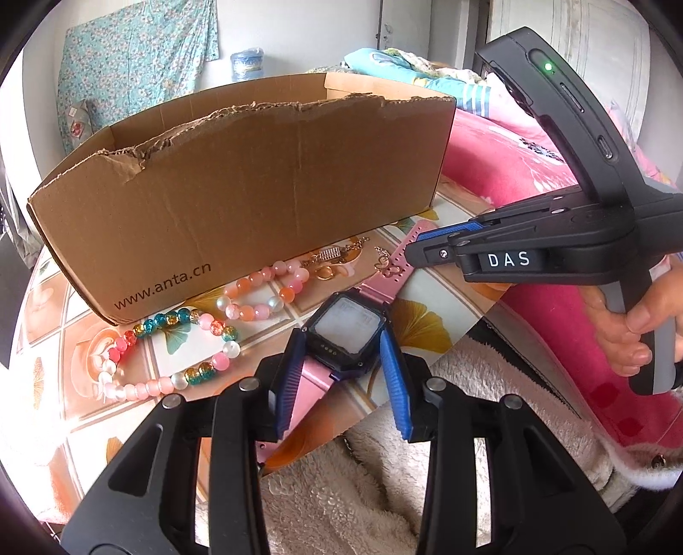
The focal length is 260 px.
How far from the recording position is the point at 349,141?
0.145m

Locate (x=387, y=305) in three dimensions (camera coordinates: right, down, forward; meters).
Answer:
(0.026, 0.020, 0.153)

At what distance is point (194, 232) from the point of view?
130mm

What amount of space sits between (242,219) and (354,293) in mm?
78

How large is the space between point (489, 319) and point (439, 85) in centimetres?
63.2

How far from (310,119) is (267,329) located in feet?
0.397

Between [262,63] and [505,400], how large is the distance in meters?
2.352

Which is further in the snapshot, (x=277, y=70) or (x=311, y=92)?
(x=277, y=70)

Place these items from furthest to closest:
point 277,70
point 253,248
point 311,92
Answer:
1. point 277,70
2. point 311,92
3. point 253,248

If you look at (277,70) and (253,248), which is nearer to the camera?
(253,248)

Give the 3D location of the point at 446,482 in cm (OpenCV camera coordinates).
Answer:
(2.3, 4.7, 4.1)

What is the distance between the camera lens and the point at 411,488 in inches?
5.24

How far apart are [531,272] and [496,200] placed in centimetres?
27.1

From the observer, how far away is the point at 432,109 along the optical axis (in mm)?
158

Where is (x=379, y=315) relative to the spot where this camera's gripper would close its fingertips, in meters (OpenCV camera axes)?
(0.020, -0.012, 0.008)

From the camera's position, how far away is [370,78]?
229 millimetres

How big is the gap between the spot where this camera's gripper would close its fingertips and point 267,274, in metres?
0.071

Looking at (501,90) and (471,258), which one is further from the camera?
(501,90)

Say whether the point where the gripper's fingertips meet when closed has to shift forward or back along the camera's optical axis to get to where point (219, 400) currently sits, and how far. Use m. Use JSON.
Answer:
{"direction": "back", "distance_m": 0.064}

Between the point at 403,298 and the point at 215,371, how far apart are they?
0.404ft

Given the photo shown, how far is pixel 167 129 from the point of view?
0.746 feet

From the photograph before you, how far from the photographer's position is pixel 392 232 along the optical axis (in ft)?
0.714

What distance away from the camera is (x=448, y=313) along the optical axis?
6.30 inches

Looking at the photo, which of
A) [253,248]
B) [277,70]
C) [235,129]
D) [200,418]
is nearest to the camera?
[200,418]

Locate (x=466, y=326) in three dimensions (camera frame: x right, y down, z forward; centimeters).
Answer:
(7.9, 3.5, 15.4)

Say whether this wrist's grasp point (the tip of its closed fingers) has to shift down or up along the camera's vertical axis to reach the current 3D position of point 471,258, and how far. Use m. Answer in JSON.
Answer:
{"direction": "up", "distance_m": 0.041}

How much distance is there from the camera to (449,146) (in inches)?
13.31
